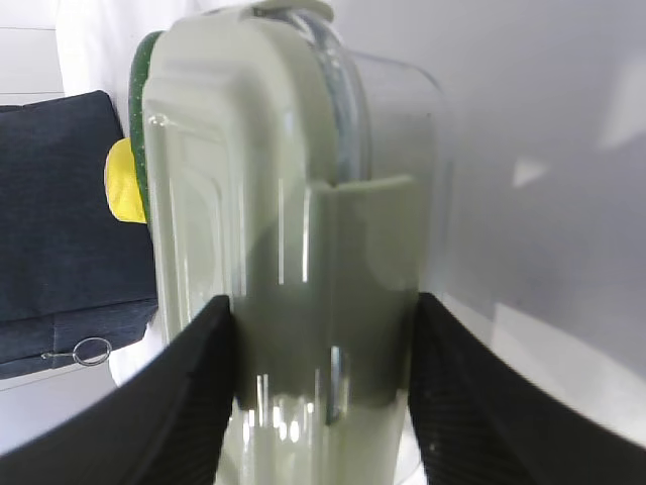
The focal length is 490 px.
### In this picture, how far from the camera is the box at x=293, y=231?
86 millimeters

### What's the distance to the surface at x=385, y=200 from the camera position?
85 millimeters

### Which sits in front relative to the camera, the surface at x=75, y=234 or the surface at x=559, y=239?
The surface at x=559, y=239

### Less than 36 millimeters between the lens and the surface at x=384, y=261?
No

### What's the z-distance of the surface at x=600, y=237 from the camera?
102 millimeters

